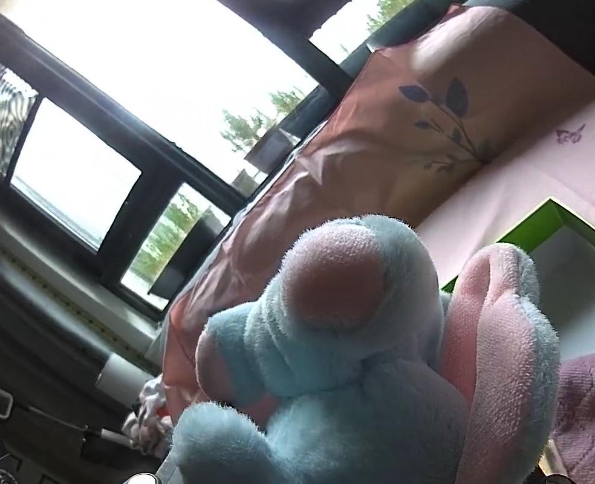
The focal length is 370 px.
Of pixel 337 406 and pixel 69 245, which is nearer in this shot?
pixel 337 406

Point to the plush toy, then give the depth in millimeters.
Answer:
(370, 382), 77 millimeters

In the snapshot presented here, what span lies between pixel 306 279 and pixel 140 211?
4.813 feet

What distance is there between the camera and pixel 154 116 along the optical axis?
1.278m

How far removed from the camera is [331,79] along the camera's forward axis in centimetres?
118.5

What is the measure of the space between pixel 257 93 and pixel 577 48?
106.8 cm

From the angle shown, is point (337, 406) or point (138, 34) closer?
point (337, 406)

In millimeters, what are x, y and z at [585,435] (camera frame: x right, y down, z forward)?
(185, 118, 163)

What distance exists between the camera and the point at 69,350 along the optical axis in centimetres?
134.7

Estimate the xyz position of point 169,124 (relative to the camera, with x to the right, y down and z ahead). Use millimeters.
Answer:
(-484, -453, 1303)

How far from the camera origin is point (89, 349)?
1.355 meters

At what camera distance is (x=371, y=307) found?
0.072 metres

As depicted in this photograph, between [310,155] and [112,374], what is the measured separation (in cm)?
111.4

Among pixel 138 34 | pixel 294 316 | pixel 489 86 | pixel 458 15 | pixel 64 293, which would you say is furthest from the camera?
pixel 64 293

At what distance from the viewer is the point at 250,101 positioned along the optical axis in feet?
4.319

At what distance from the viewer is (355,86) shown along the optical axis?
61.6cm

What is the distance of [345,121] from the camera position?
2.116ft

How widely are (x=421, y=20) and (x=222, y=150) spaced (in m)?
0.875
